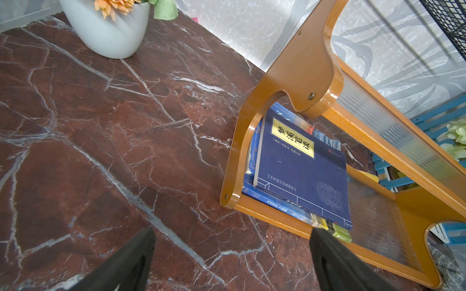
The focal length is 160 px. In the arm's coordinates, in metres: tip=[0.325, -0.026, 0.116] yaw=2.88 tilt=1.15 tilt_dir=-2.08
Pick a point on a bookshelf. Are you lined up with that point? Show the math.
Bookshelf: pixel (324, 89)
Going straight down, the gripper lands at: (183, 251)
Gap right in the picture ≈ 0.044 m
Gap up in the picture ≈ 0.086 m
Picture right, in the arm's axes = (cos(yaw), sin(yaw)) = (cos(2.88), sin(2.88)) = (-0.966, 0.259)
Picture up, in the arm's axes = (-sin(yaw), cos(yaw)) = (-0.259, -0.966)
Move = gap right × picture right + gap up × picture up = 0.044 × (-0.966, 0.259) + 0.086 × (-0.259, -0.966) = (-0.065, -0.072) m
Goal = tip + move = (0.325, -0.026) + (-0.065, -0.072) = (0.260, -0.098) m
Length of the move = √((-0.065)² + (-0.072)²) = 0.097 m
Lined up (within 0.02 m)? 0.097 ≥ 0.02, so no
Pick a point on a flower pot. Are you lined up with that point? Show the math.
Flower pot: pixel (114, 38)
Going straight down, the gripper lands at: (183, 251)
Gap right in the picture ≈ -0.137 m
Gap up in the picture ≈ 0.209 m
Picture right, in the arm's axes = (cos(yaw), sin(yaw)) = (cos(2.88), sin(2.88)) = (-0.966, 0.259)
Picture up, in the arm's axes = (-sin(yaw), cos(yaw)) = (-0.259, -0.966)
Move = gap right × picture right + gap up × picture up = -0.137 × (-0.966, 0.259) + 0.209 × (-0.259, -0.966) = (0.078, -0.237) m
Goal = tip + move = (0.325, -0.026) + (0.078, -0.237) = (0.403, -0.263) m
Length of the move = √(0.078² + (-0.237)²) = 0.250 m
Lined up (within 0.02 m)? 0.250 ≥ 0.02, so no
